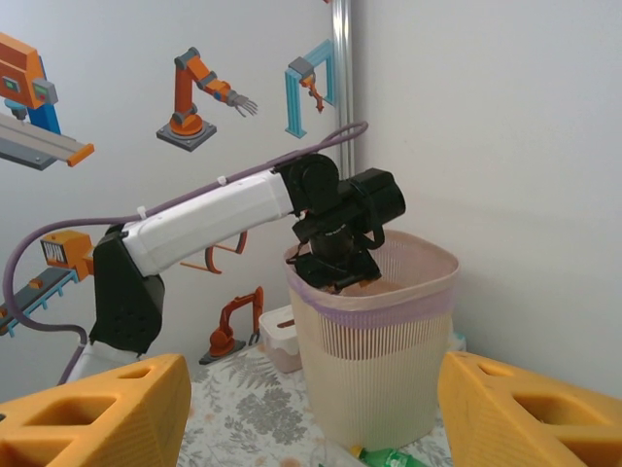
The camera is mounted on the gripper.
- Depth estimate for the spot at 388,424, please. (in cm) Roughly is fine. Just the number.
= 58
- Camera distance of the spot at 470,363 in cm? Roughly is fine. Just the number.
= 8
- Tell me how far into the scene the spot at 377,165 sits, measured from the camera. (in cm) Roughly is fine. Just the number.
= 102
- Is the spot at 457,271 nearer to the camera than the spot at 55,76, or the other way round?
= spot at 457,271
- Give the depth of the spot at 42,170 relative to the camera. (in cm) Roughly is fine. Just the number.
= 66
